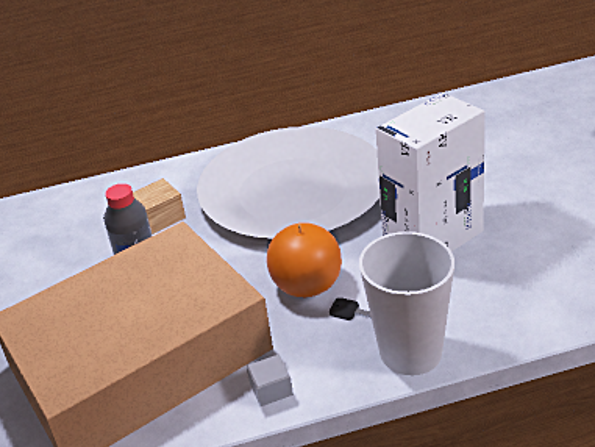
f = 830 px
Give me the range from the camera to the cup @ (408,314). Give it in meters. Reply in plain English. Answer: It's about 0.748 m away.
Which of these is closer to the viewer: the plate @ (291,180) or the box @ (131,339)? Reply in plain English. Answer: The closer one is the box.
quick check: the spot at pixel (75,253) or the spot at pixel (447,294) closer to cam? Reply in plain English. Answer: The spot at pixel (447,294) is closer to the camera.
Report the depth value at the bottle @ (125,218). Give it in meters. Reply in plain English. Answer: 0.916 m, roughly.
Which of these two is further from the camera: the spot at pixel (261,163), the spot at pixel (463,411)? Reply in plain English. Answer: the spot at pixel (463,411)
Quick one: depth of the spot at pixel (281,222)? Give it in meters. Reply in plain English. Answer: About 1.006 m.
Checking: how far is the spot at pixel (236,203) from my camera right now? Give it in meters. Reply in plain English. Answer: 1.042 m, roughly.
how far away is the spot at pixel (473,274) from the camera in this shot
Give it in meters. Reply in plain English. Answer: Close to 0.909 m.
